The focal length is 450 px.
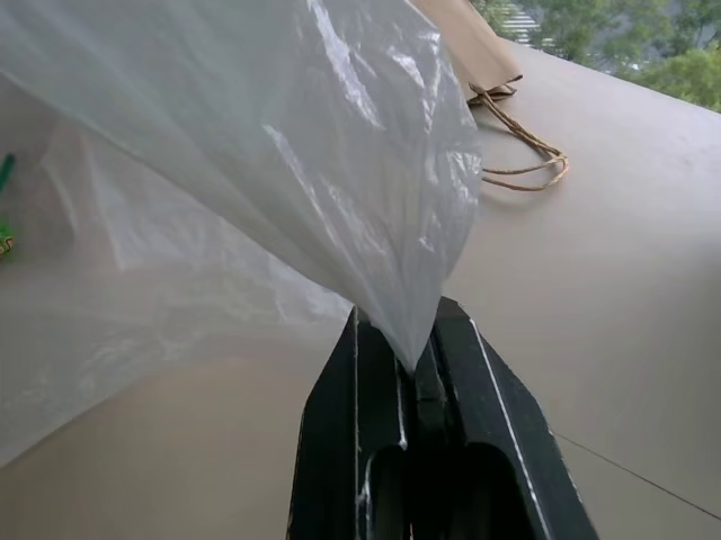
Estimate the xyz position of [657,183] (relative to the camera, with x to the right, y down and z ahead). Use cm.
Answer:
(21.7, -6.4, 31.8)

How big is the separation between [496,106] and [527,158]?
0.045 m

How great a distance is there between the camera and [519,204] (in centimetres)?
28.8

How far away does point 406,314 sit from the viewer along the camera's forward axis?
0.233 ft

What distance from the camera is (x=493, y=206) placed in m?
0.284

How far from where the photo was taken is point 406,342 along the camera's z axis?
6.8 centimetres

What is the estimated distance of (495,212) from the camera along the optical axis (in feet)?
0.921

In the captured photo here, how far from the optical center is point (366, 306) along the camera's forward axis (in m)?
0.072

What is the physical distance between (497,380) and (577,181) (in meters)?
0.291

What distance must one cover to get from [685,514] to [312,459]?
0.612 ft

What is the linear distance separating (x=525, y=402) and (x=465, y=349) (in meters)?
0.011

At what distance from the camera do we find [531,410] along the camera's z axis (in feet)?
0.198

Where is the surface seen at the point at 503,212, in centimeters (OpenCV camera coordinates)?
(9.3, -3.8, 28.1)

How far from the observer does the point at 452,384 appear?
0.062 m

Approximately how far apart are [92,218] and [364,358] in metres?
0.200

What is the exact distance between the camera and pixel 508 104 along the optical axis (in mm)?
349

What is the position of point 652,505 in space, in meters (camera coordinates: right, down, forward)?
(0.114, 0.090, 0.170)
